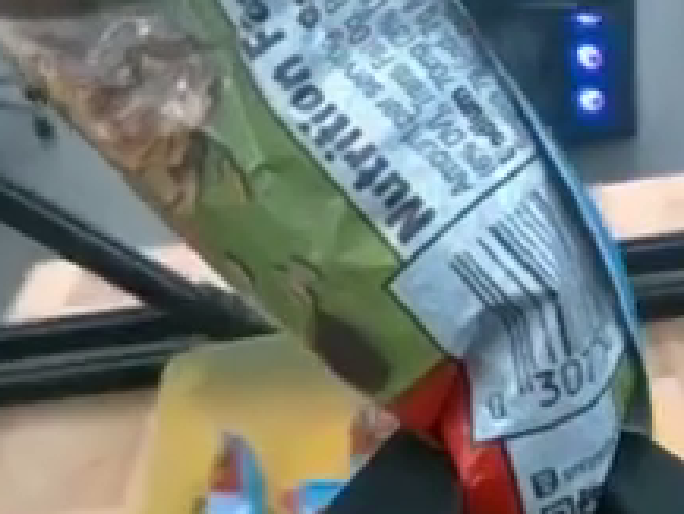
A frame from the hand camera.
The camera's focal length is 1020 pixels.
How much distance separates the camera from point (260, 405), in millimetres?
Approximately 594 mm.
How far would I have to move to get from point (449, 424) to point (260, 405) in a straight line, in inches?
Approximately 20.3 in.
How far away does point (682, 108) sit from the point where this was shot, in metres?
Approximately 2.837 m.
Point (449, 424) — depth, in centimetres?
Approximately 8.6 cm.
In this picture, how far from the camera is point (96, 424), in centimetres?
Approximately 65.0 cm.
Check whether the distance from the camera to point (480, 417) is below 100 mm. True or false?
True.
